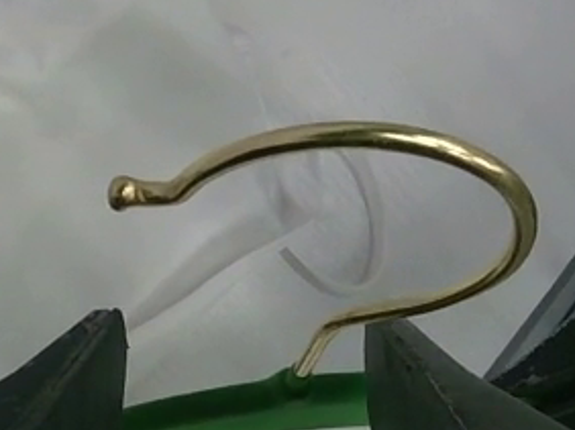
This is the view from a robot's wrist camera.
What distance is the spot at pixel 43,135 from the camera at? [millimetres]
About 294 millimetres.
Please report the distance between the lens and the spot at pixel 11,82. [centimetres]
Depth: 27.5 centimetres.
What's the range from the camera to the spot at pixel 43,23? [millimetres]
Roughly 279 millimetres.
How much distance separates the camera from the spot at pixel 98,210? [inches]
About 11.9 inches from the camera.
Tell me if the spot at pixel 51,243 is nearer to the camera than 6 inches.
nope
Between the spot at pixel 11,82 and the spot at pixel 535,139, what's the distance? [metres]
Estimated: 0.270 metres.
